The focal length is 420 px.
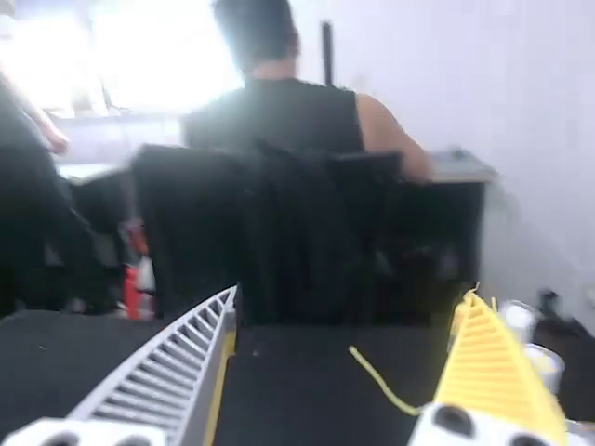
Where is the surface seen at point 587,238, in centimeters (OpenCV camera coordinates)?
(90.9, 6.2, 127.6)

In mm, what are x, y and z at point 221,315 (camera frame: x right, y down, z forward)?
(-18, 27, 116)

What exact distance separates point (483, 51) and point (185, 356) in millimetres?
1622

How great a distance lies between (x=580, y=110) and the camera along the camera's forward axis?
1.24 m

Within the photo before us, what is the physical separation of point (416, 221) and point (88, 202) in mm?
1438

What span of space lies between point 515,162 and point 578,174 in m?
0.20

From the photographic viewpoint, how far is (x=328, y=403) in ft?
1.26

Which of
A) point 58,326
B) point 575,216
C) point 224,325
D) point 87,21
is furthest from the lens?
point 87,21

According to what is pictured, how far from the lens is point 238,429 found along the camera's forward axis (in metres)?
0.36

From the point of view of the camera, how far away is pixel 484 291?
5.182 ft

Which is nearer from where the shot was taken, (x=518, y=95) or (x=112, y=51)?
(x=518, y=95)

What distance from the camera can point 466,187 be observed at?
1.47 metres

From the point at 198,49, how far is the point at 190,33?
84mm

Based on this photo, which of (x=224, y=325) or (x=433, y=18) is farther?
(x=433, y=18)

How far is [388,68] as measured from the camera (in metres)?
1.60

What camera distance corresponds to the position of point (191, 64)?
2229 millimetres

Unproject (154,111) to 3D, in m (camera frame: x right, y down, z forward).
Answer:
(-0.714, -0.573, 2.283)

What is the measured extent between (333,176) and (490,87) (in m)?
1.06

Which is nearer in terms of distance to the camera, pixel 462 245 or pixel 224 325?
pixel 224 325

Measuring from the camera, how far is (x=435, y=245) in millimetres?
1554

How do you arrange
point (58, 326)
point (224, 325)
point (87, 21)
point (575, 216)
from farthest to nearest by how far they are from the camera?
point (87, 21)
point (575, 216)
point (58, 326)
point (224, 325)

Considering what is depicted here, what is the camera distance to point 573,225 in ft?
4.39

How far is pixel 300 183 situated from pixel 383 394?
0.34 m
